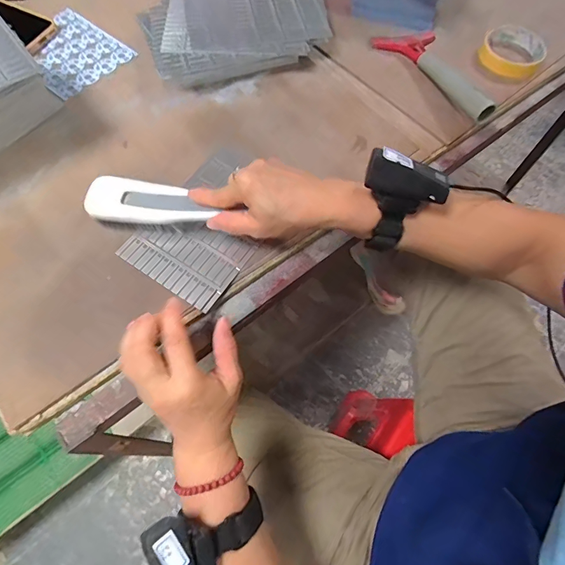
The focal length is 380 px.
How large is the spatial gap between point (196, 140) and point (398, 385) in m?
0.92

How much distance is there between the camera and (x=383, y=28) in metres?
0.57

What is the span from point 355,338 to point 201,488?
86.4 centimetres

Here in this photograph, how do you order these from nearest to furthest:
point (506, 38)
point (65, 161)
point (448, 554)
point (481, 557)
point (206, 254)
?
point (481, 557), point (448, 554), point (206, 254), point (65, 161), point (506, 38)

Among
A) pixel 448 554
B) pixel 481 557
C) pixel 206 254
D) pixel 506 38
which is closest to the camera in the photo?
pixel 481 557

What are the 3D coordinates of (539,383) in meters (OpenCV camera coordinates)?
(0.300, 0.118, 0.436)

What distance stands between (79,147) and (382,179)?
1.241ft

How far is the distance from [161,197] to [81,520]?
95.7cm

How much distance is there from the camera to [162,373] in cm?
30.6

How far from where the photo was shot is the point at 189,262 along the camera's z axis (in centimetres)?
40.2

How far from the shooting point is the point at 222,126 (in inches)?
18.72

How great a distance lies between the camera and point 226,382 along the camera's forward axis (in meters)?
0.33

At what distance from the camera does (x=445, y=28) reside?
1.851ft

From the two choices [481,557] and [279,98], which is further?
[279,98]

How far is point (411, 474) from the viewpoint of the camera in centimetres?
43.5

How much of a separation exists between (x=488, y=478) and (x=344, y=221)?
9.19 inches

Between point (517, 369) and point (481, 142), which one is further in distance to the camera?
point (481, 142)

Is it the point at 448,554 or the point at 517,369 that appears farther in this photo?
the point at 517,369

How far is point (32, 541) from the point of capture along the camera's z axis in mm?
959

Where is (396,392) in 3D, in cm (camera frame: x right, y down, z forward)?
(33.6, 32.2, 110.8)

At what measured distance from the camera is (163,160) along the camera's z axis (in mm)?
462

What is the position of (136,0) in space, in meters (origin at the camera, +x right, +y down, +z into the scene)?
(-0.254, -0.491, 0.647)

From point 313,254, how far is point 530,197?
55.00 inches
